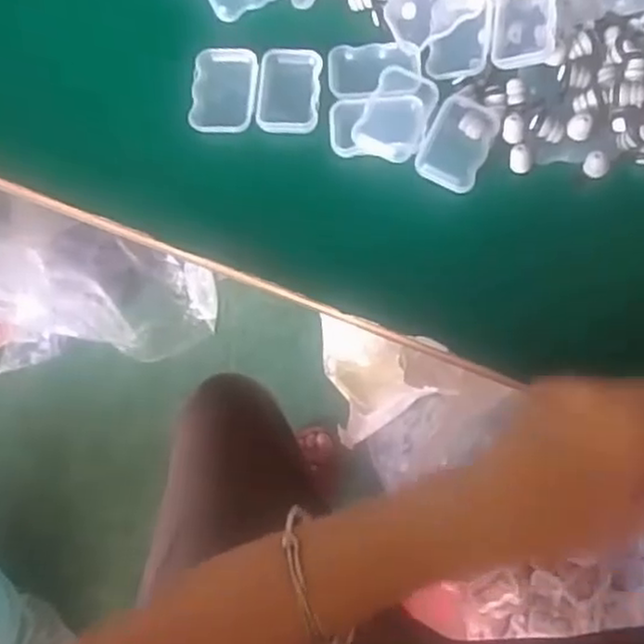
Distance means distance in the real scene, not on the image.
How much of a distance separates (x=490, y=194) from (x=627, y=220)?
0.086m

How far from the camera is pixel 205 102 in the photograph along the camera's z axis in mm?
441

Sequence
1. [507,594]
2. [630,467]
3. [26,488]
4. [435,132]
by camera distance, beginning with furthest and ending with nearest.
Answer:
1. [26,488]
2. [507,594]
3. [435,132]
4. [630,467]

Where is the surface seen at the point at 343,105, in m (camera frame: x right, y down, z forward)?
(0.015, -0.130, 0.424)

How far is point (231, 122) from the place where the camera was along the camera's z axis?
433 millimetres

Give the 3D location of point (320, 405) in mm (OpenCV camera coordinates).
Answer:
(2, 140, 1161)

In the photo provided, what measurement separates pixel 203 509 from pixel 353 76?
0.349m

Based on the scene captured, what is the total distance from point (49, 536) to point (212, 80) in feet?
3.002

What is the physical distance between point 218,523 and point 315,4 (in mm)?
389

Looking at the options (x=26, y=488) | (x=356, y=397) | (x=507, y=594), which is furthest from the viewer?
(x=26, y=488)

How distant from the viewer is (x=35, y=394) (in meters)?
1.171

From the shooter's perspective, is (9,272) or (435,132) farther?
(9,272)

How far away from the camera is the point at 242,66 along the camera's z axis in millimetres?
442

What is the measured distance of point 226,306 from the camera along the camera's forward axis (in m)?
1.177

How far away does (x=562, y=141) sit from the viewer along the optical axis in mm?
397

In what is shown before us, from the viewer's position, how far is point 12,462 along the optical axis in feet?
3.750

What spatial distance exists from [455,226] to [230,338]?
79.7 centimetres

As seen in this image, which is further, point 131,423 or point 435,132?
point 131,423

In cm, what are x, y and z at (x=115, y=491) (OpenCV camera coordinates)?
(-32.8, 27.5, 116.8)

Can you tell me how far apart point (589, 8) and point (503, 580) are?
60.9 centimetres

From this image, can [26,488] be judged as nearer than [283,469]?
No

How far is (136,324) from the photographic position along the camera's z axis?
45.79 inches

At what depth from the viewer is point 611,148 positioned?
0.392m
